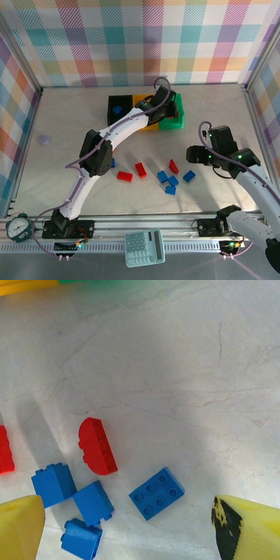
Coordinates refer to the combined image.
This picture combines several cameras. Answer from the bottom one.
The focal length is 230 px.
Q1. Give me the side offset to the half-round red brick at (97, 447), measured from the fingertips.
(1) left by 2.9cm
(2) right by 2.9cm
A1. (1) left by 2.9cm

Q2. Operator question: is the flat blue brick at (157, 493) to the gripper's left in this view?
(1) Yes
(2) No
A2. (2) No

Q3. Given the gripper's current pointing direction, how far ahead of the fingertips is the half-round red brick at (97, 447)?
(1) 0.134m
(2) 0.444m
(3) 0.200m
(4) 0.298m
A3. (1) 0.134m

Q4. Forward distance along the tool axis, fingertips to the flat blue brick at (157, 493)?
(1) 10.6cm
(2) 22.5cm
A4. (1) 10.6cm

